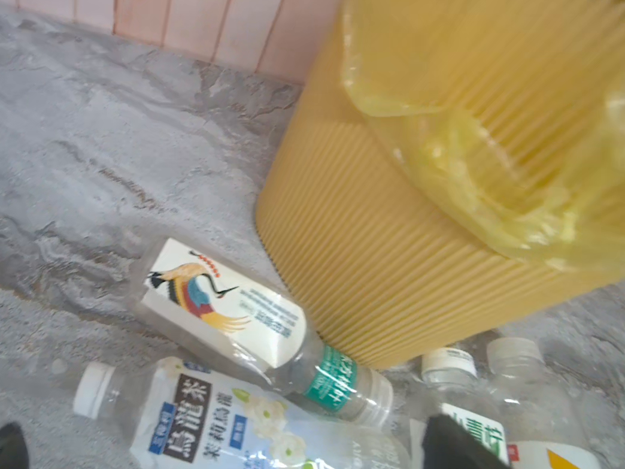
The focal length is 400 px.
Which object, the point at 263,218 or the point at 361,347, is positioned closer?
the point at 361,347

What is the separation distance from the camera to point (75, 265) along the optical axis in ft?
0.97

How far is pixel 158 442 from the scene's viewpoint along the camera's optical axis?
0.724 ft

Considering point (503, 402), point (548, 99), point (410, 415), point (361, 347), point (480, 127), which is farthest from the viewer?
point (503, 402)

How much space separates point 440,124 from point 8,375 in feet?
0.99

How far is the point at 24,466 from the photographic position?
0.275ft

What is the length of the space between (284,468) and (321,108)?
0.21 meters

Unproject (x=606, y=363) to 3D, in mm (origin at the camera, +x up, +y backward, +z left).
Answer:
(-127, -518, -304)

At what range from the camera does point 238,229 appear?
1.274 ft

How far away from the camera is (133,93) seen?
1.368ft

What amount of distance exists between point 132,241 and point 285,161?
14.8 centimetres

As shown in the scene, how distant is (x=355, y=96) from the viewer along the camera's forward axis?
0.23m

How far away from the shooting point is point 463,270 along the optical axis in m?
0.25

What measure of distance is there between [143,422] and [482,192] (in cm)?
21.1

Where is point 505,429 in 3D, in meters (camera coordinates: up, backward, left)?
(-0.158, -0.407, -0.162)

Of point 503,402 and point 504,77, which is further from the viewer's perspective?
point 503,402

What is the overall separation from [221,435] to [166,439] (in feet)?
0.10

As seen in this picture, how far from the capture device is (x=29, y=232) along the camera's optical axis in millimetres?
291

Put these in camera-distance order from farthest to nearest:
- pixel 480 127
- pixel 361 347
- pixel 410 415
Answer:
pixel 410 415
pixel 361 347
pixel 480 127

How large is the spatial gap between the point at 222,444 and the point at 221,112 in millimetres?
342

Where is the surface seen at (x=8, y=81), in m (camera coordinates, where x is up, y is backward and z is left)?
(0.147, -0.352, 0.311)

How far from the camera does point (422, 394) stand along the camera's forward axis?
1.278 ft

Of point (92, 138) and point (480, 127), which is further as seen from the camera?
point (92, 138)
